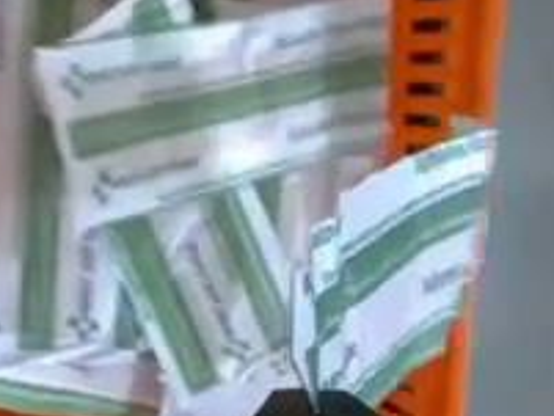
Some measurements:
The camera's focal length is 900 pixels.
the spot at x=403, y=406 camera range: 0.21 m
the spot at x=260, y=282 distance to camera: 0.19 m
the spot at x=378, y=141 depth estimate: 0.20 m
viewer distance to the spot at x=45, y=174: 0.17 m
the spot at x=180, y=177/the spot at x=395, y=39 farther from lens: The spot at x=395, y=39
